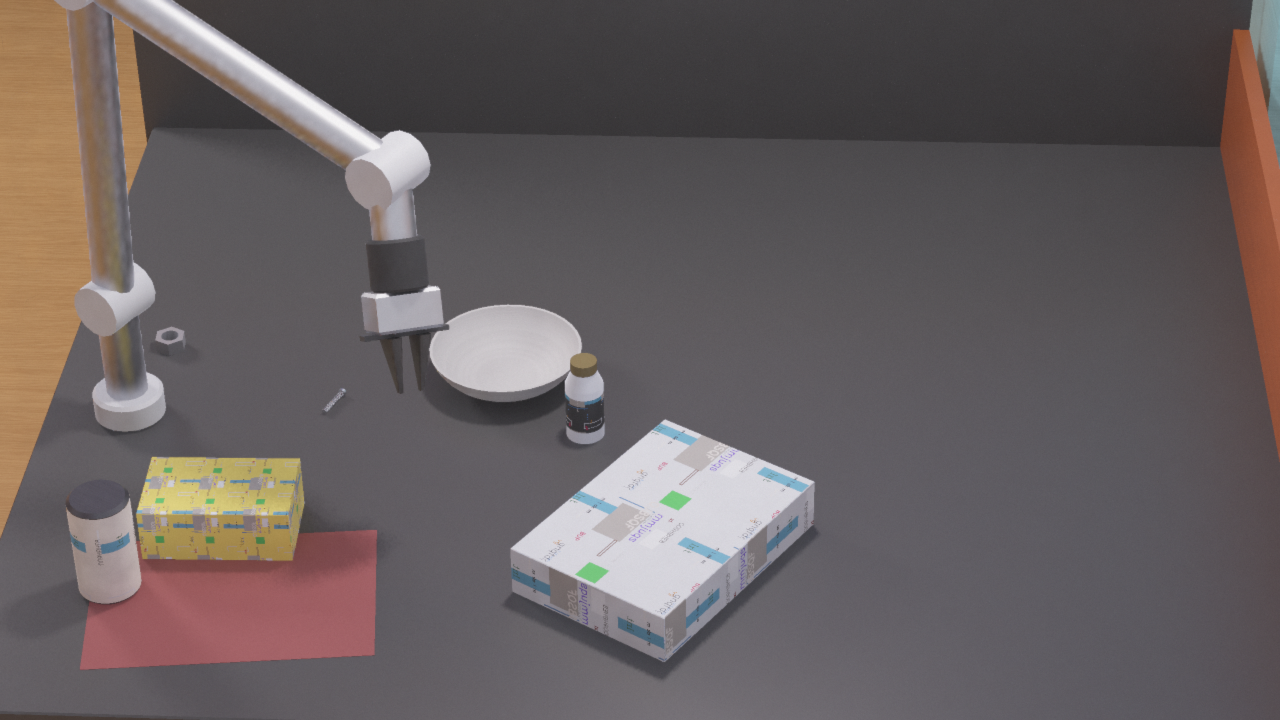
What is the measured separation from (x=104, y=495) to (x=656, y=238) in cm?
89.2

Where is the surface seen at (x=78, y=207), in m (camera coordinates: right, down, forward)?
(-0.941, -0.256, 5.037)

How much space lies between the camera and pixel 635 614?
3.079m

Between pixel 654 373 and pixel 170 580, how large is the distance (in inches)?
25.09

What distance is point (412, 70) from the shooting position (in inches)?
153.91

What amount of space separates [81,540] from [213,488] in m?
0.171

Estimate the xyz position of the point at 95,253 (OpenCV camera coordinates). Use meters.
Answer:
(-0.599, -0.117, 3.307)

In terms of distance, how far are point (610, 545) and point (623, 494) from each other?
0.088 m

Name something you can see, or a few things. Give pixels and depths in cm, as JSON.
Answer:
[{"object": "nut", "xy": [170, 341], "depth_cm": 354.6}, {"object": "box", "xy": [221, 508], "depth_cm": 320.7}]

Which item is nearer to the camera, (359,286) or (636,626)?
(636,626)

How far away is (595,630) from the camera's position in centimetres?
313.3

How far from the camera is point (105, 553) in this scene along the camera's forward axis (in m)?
3.133

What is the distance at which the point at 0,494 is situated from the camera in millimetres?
4397

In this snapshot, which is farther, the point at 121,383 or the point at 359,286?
the point at 359,286

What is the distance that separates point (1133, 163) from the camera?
3874 mm

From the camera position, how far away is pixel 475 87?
391.9 centimetres

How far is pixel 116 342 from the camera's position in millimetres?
3373

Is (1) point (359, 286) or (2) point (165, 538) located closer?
(2) point (165, 538)
